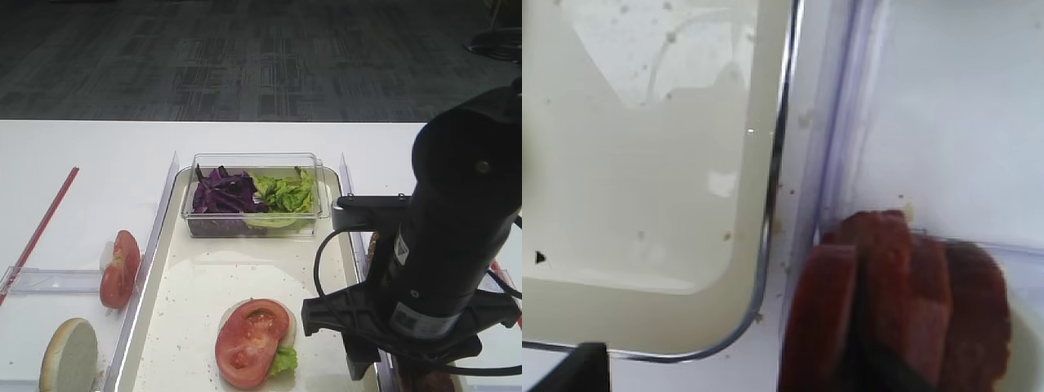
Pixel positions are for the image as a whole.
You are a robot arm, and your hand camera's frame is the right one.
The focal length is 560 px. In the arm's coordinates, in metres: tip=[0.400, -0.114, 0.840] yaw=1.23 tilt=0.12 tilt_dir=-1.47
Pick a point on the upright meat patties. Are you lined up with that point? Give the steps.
Upright meat patties: pixel (900, 320)
Spot straight below the gripper: (755, 259)
Gap right in the picture ~ 0.035 m
Gap up in the picture ~ 0.010 m, ignoring height (the point only appears below the landing spot because of the viewpoint)
Picture right, in the arm's axes = (cos(yaw), sin(yaw)) = (cos(1.23), sin(1.23)) = (0.334, 0.942)
Picture up, in the arm's axes = (-sin(yaw), cos(yaw)) = (-0.942, 0.334)
Move = gap right * picture right + gap up * picture up = 0.035 * (0.334, 0.942) + 0.010 * (-0.942, 0.334) = (0.002, 0.036) m
Goal = tip + move = (0.400, -0.114) + (0.002, 0.036) = (0.402, -0.078) m
Length of the move = sqrt(0.002**2 + 0.036**2) = 0.036 m
Lined up (within 0.02 m)? 0.036 >= 0.02, so no
